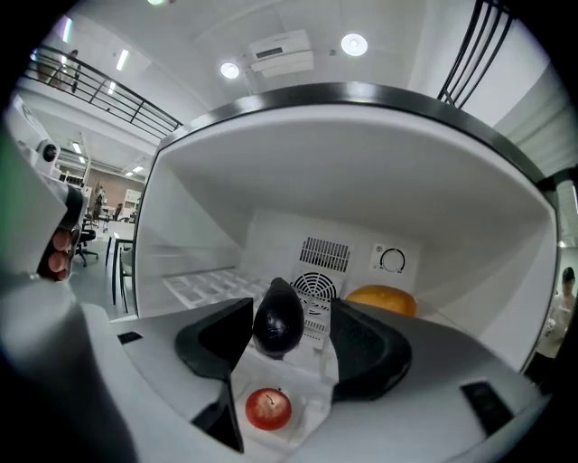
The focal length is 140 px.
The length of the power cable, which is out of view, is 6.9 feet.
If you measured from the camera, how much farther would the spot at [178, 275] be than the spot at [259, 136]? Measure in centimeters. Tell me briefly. Looks like 9.2 cm.
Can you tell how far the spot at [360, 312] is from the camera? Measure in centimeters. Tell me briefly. Maybe 6.5 cm.
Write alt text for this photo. A gripper holds a dark purple eggplant in front of an open white fridge compartment.
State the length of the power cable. The power cable is 6.9 feet long.
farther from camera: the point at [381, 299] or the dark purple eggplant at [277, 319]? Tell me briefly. The point at [381, 299] is farther.
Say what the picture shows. The picture shows a wide-angle view of a black-fingered gripper holding an eggplant at an open white fridge, with a red item and a yellow-orange item nearby.
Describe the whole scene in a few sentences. A gripper with black fingers holds a dark purple eggplant in front of an open, white fridge-like compartment with vents and a dial on its back wall. A round red item sits in a clear container below the eggplant, and a yellow-orange item lies further back on the right. Around the compartment is a bright indoor space with ceiling lights, black railings and some office chairs.
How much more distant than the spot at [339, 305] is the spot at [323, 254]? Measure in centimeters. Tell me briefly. By about 16.3 cm.
